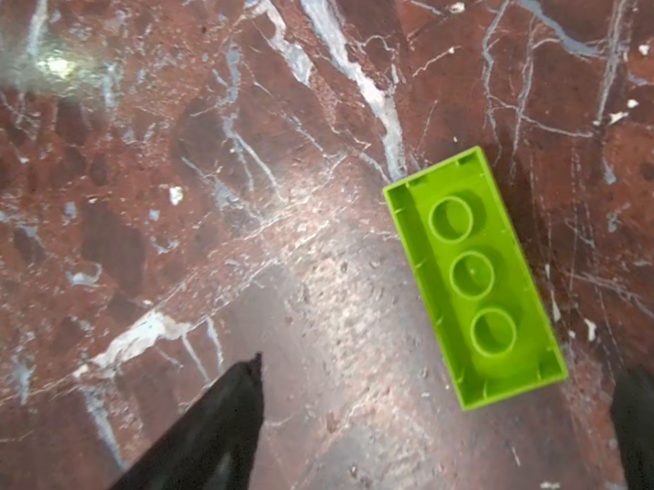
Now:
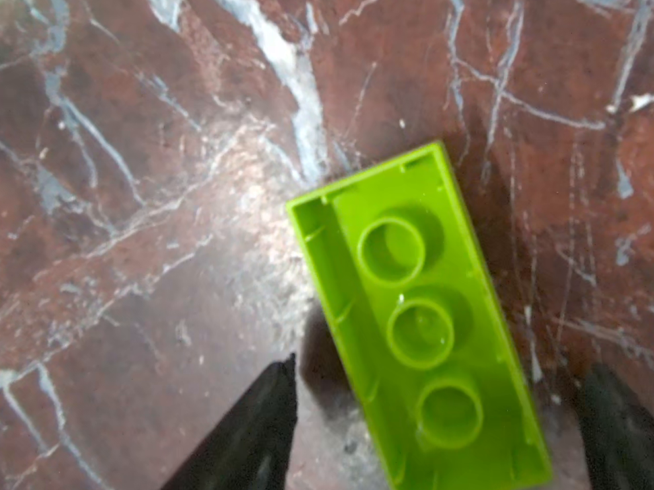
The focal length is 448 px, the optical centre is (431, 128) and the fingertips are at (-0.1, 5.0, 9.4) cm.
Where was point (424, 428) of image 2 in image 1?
[476, 343]
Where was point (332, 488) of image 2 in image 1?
[411, 406]
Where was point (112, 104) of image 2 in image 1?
[265, 135]
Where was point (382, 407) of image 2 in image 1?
[446, 330]
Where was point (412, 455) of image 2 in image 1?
[468, 365]
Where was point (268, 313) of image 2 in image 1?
[368, 274]
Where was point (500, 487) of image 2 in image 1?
[530, 383]
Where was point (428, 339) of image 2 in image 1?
[477, 281]
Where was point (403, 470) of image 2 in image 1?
[462, 374]
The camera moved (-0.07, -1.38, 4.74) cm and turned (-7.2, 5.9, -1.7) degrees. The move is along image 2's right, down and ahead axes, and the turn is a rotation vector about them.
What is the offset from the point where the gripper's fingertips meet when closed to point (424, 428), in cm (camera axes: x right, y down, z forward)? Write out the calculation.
Match in image 1: (476, 343)
Lens distortion: small
Without the rotation = (476, 343) rotated by (7.2, -5.9, 1.7) degrees = (423, 277)
Parallax in y = 277 - 428 = -151 px
Pixels from centre = 277 - 128 = 149 px
Depth = (focal length × move down - pixels from centre × move ahead) / parallax = (448 × (-1.38) - 149 × 4.74) / (-151) = (-618.24 - 706.26) / (-151) = -1324.5 / (-151) = 8.8 cm
Right of the camera ≈ -0.1 cm
Down from the camera ≈ 5.5 cm
Offset = (right, down, depth) - fingertips = (-0.1, 5.5, 8.8) - (-0.1, 5.0, 9.4) = (0.0, 0.5, -0.6) cm
Between the fingers? yes
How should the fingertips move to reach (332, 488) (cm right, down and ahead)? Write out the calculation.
Match in image 1: (411, 406)
Lens distortion: small
Without the rotation = (411, 406) rotated by (7.2, -5.9, 1.7) degrees = (360, 334)
Parallax in y = 334 - 488 = -154 px
Pixels from centre = 334 - 128 = 206 px
Depth = (focal length × move down - pixels from centre × move ahead) / parallax = (448 × (-1.38) - 206 × 4.74) / (-154) = (-618.24 - 976.44) / (-154) = -1594.68 / (-154) = 10.4 cm
Right of the camera ≈ -2.3 cm
Down from the camera ≈ 7.9 cm
Offset = (right, down, depth) - fingertips = (-2.3, 7.9, 10.4) - (-0.1, 5.0, 9.4) = (-2.2, 2.9, 1.0) cm
Between the fingers? no
